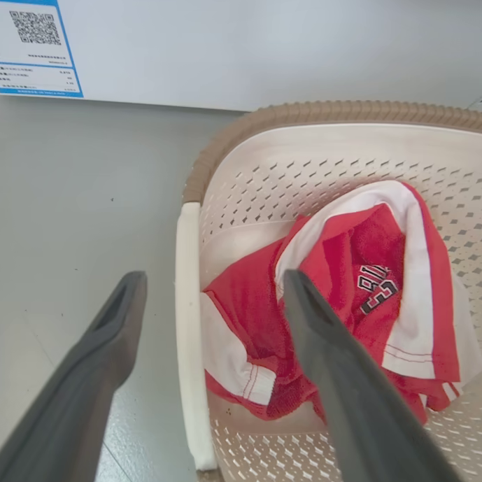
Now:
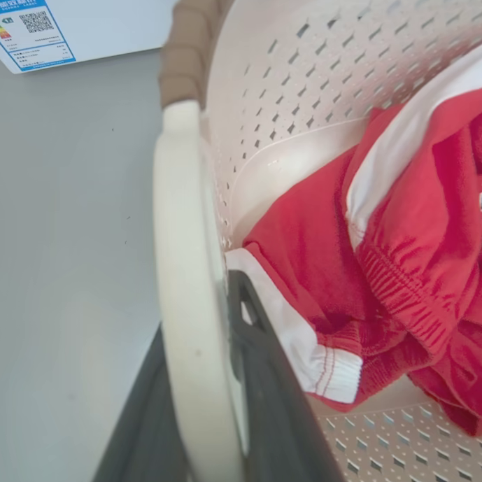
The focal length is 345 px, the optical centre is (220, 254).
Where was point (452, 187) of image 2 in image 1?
moved
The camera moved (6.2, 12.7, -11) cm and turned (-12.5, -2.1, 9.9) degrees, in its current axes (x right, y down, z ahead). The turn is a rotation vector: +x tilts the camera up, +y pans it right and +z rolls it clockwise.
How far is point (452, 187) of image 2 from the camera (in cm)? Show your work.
Match in image 1: it moved, so can't triangulate
Depth ≈ 15.6 cm
